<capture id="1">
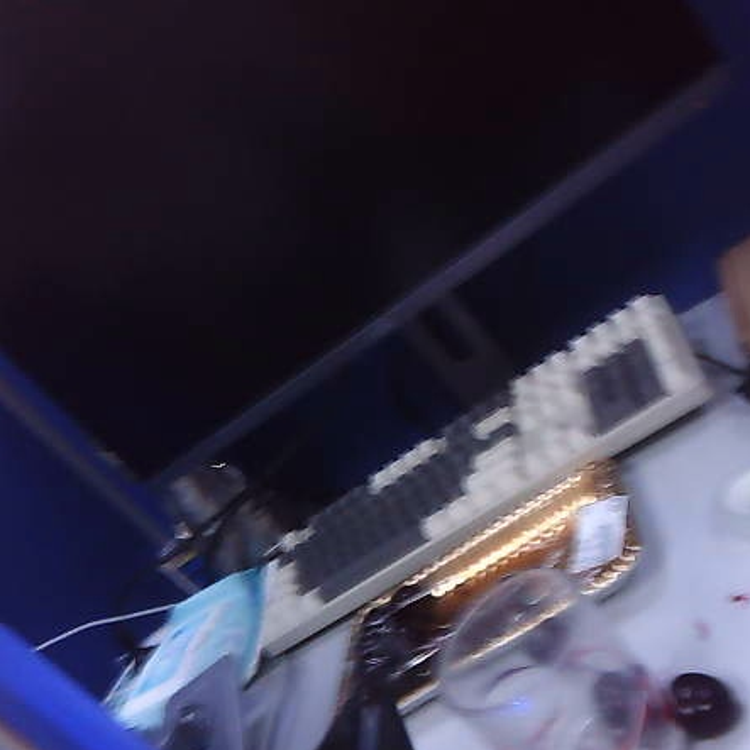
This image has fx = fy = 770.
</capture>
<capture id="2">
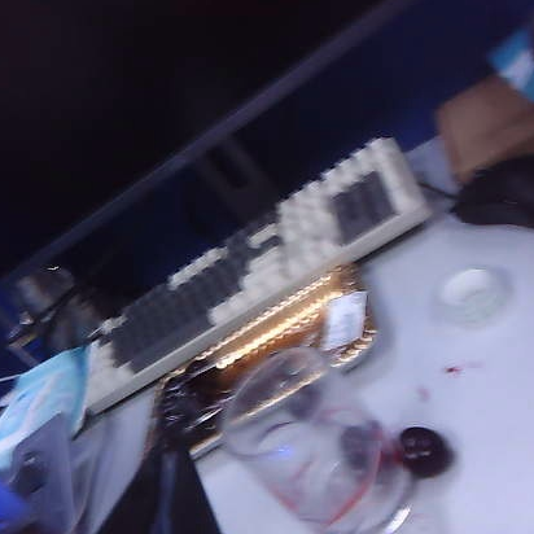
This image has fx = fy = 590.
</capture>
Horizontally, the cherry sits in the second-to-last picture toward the right.
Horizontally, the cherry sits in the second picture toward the right.
